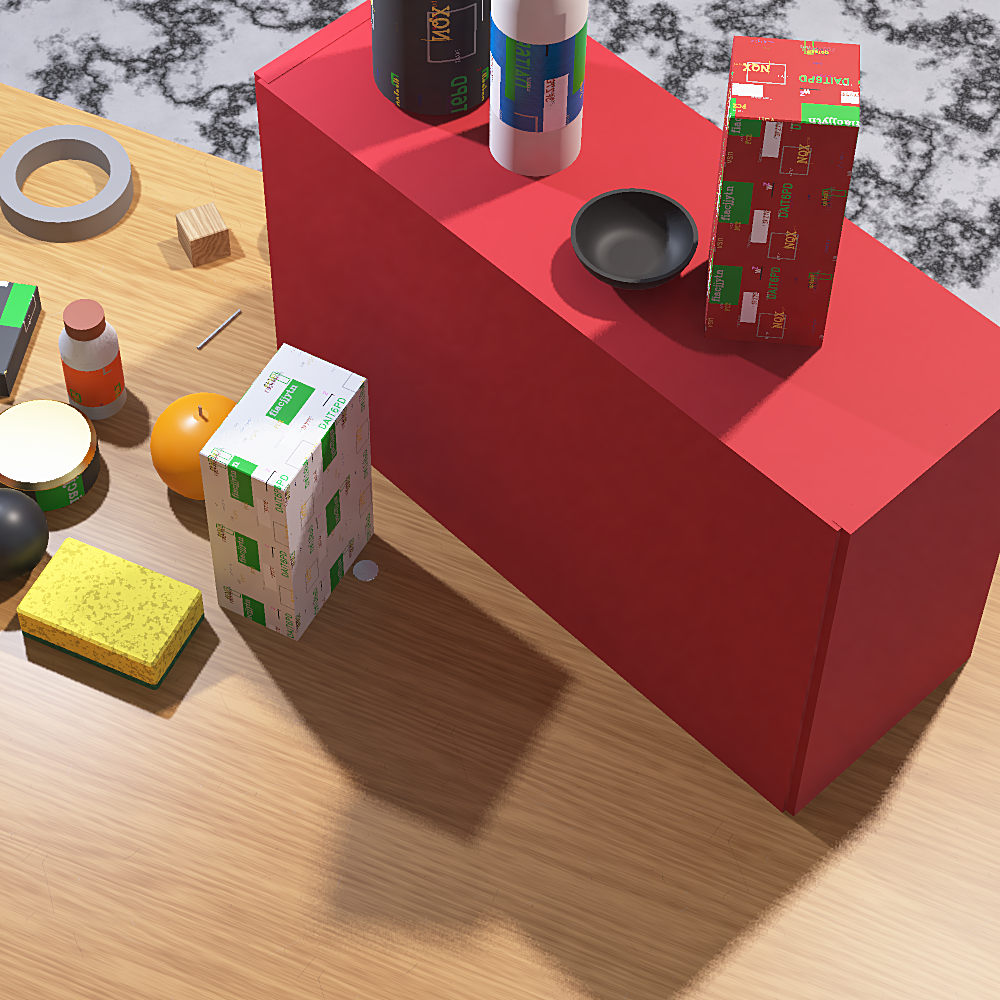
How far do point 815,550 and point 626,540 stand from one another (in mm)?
199

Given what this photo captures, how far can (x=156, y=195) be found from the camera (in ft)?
6.989

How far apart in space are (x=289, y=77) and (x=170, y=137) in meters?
1.341

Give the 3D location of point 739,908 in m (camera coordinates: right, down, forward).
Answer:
(0.159, 0.271, 1.749)

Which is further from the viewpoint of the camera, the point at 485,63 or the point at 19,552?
the point at 19,552

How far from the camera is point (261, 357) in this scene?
79.89 inches

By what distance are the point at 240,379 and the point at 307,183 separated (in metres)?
0.272

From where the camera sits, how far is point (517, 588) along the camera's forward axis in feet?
6.238

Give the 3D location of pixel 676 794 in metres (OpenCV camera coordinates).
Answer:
(0.121, 0.201, 1.801)

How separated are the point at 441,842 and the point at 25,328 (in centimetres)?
54.3

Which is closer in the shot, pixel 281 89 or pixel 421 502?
pixel 281 89

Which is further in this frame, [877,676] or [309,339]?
[309,339]

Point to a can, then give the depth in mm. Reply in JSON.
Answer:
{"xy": [48, 452], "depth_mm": 1927}

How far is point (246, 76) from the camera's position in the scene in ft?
10.257

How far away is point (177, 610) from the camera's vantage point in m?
1.847

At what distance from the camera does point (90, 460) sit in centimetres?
192.7

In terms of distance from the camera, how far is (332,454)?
1785 mm

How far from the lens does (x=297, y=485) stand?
1748mm
